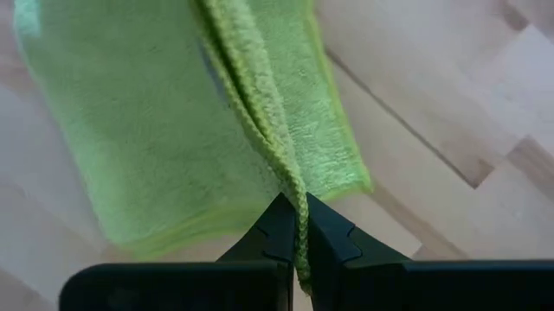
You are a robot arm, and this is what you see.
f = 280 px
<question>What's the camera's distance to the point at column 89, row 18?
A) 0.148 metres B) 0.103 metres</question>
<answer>A</answer>
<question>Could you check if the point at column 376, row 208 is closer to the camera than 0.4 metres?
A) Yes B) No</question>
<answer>A</answer>
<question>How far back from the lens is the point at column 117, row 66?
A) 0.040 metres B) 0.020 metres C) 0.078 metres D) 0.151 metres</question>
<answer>D</answer>
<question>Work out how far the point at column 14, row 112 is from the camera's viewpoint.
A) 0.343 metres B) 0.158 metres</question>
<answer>B</answer>
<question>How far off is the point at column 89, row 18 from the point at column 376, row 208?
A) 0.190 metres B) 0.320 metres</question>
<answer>A</answer>
